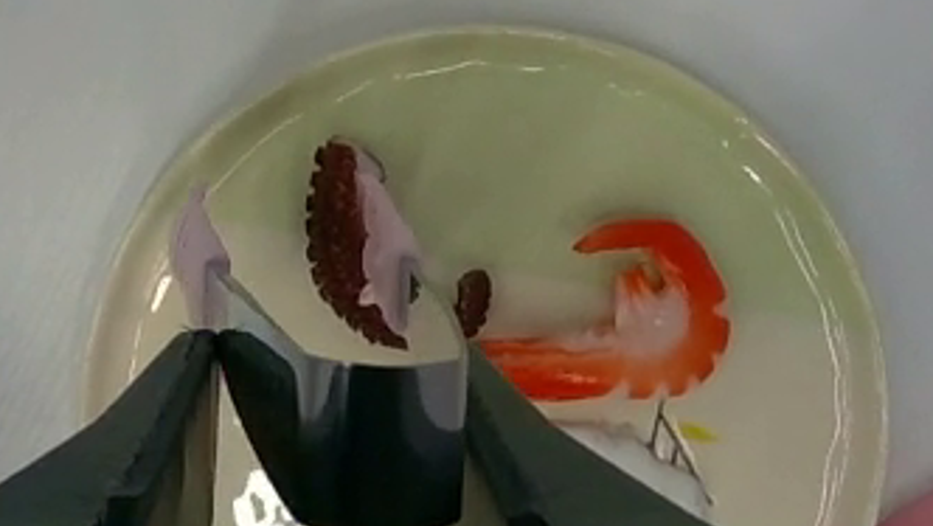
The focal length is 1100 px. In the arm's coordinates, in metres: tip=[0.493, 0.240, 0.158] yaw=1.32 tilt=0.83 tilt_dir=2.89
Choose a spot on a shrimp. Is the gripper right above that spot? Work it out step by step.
Shrimp: pixel (664, 336)
Where the gripper would land: (321, 357)
Offset right in the image ≈ 0.086 m
Offset up in the image ≈ -0.017 m
Image right, in the arm's axes = (cos(yaw), sin(yaw)) = (cos(1.32), sin(1.32)) = (0.248, 0.969)
Image up, in the arm's axes = (-sin(yaw), cos(yaw)) = (-0.969, 0.248)
Move = offset right * image right + offset up * image up = 0.086 * (0.248, 0.969) + (-0.017) * (-0.969, 0.248) = (0.038, 0.079) m
New position = tip + move = (0.493, 0.240) + (0.038, 0.079) = (0.531, 0.319) m
Length of the move = sqrt(0.038^2 + 0.079^2) = 0.088 m
Lined up (within 0.02 m)? 0.088 >= 0.02, so no
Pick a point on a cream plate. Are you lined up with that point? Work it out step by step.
Cream plate: pixel (512, 139)
Where the gripper would land: (321, 357)
Offset right in the image ≈ 0.047 m
Offset up in the image ≈ 0.033 m
Image right, in the arm's axes = (cos(yaw), sin(yaw)) = (cos(1.32), sin(1.32)) = (0.248, 0.969)
Image up, in the arm's axes = (-sin(yaw), cos(yaw)) = (-0.969, 0.248)
Move = offset right * image right + offset up * image up = 0.047 * (0.248, 0.969) + 0.033 * (-0.969, 0.248) = (-0.020, 0.054) m
New position = tip + move = (0.493, 0.240) + (-0.020, 0.054) = (0.473, 0.294) m
Length of the move = sqrt((-0.020)^2 + 0.054^2) = 0.058 m
Lined up (within 0.02 m)? 0.058 >= 0.02, so no
